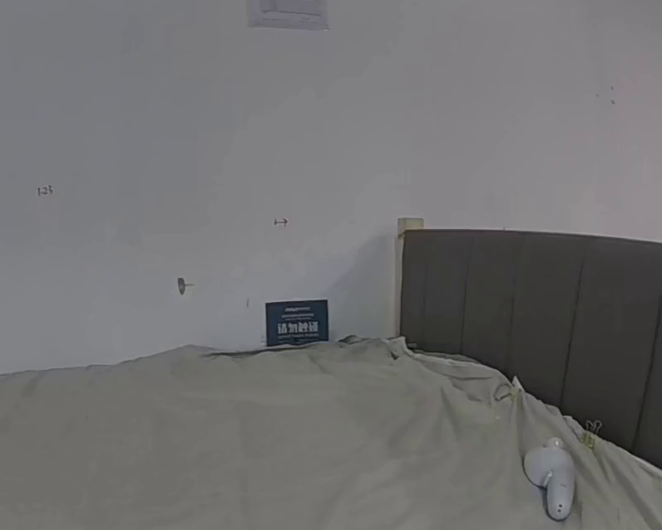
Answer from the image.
The range from the camera to the surface at (23, 2) is 1.016 m.
Judging by eye, the surface at (64, 314) is 1.083 m from the camera.
The range from the camera to the surface at (4, 443) is 0.553 m.
As the crow flies, the surface at (167, 240) to the surface at (314, 26) is 0.744 m.
Judging by eye, the surface at (314, 26) is 1.292 m from the camera.
The 3D distance between the surface at (4, 443) and the surface at (64, 314) comes to 0.583 m.
The camera's distance to the surface at (167, 240) comes out to 1.176 m.
The range from the camera to the surface at (326, 116) is 1.311 m.
